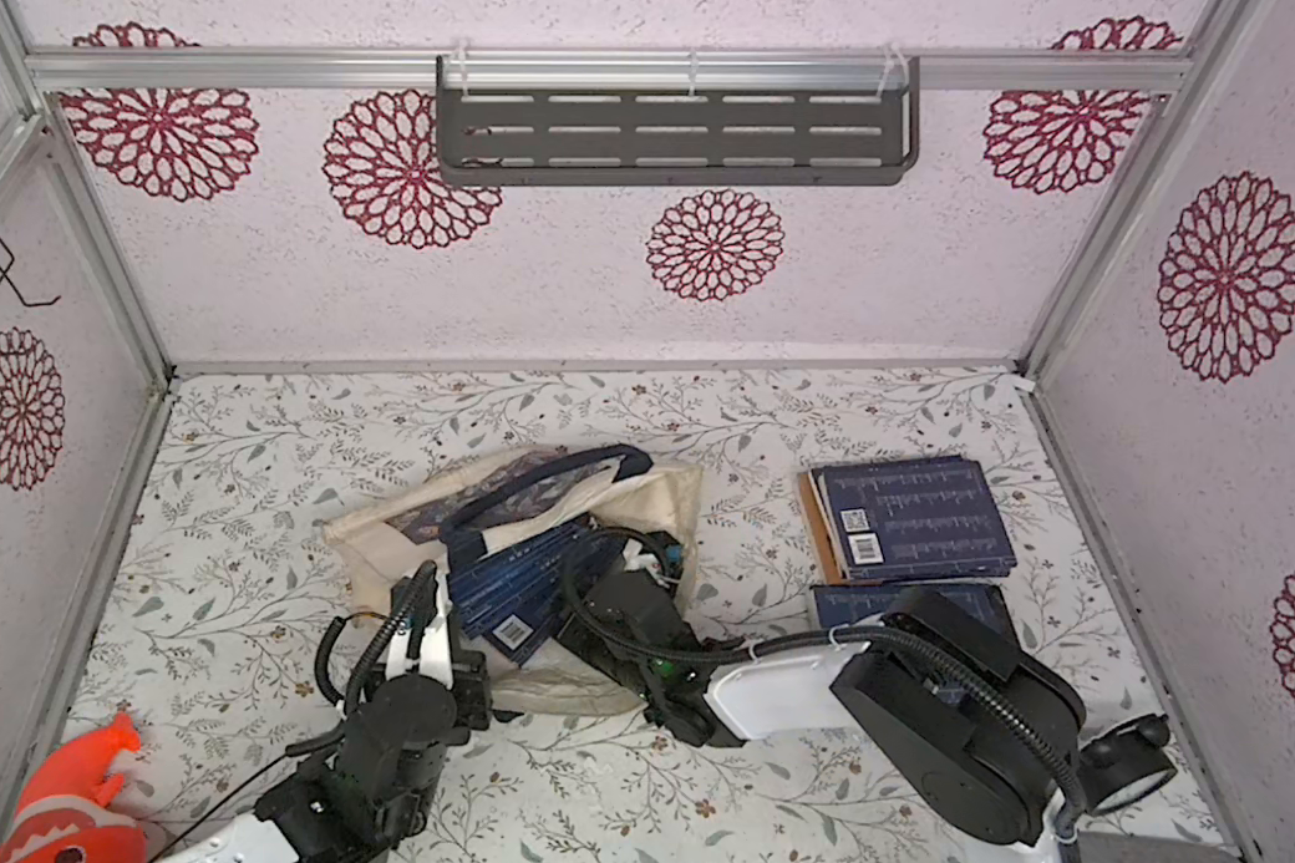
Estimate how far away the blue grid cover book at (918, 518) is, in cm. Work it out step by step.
Opposite edges: (833, 522), (1002, 515)
Actual size: about 18.9 cm
Size in pixels = sqrt((1002 - 833)^2 + (522 - 515)^2) = 169 px
Focal length: about 930 px
Distance from the camera = focal length * actual size / size in pixels = 930 * 18.9 / 169 = 104.0 cm
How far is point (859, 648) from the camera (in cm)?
58.4
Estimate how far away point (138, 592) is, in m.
1.020
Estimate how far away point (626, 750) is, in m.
0.906
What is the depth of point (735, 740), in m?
0.720
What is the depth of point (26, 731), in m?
0.969
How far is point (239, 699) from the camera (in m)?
0.942
